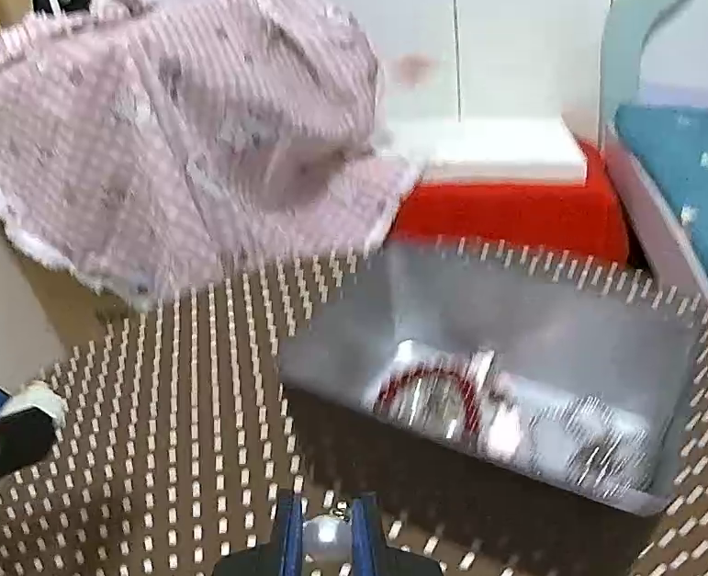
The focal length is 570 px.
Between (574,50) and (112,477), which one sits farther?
(574,50)

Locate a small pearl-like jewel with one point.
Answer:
[327, 537]

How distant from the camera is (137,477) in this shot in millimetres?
247

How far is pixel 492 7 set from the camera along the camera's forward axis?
49.13 inches

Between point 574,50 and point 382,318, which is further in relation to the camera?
point 574,50

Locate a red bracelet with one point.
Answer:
(431,386)

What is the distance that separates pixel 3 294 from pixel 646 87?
1548 millimetres

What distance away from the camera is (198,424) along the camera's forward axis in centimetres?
27.1

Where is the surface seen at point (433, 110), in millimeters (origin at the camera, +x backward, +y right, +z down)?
(-1438, 211, -470)

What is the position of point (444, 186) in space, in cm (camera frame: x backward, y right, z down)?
(-119.3, 19.4, -22.0)

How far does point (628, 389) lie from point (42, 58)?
0.89 metres

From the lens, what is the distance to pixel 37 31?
86.5cm

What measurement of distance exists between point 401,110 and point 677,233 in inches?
31.29

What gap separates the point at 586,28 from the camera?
122.9 centimetres

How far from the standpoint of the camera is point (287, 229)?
108.0 cm

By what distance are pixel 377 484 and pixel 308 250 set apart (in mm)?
904

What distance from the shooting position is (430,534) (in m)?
0.20

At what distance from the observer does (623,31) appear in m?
1.19

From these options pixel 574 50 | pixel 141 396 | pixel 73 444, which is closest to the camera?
pixel 73 444

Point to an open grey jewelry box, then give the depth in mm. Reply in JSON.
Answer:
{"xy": [509, 367], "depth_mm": 261}
